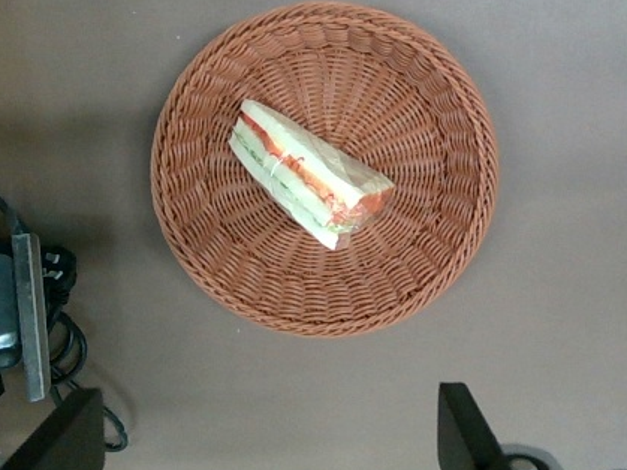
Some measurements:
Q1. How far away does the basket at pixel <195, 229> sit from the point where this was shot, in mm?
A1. 513

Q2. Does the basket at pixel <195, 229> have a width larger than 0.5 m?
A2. No.

